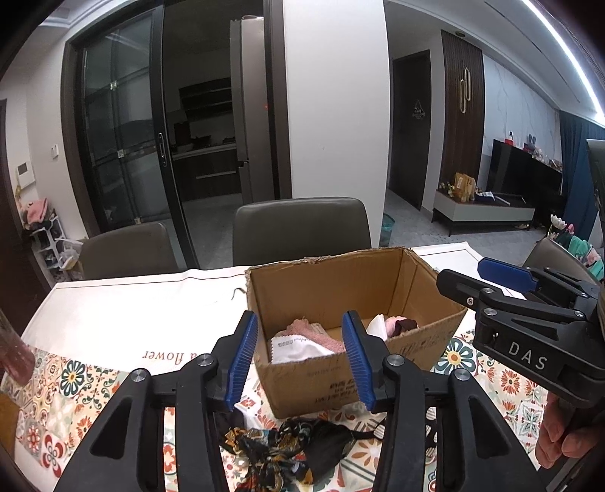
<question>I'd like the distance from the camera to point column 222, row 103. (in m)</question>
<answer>It's 2.633m away.</answer>
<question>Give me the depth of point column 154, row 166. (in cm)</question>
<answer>The depth is 117.8cm.</answer>
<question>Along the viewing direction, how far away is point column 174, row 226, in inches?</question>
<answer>54.9in from the camera.</answer>
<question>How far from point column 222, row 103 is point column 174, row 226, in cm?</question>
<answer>I get 232.9cm.</answer>
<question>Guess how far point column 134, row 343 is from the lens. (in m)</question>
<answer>Approximately 0.349m.</answer>
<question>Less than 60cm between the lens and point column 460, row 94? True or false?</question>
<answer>false</answer>
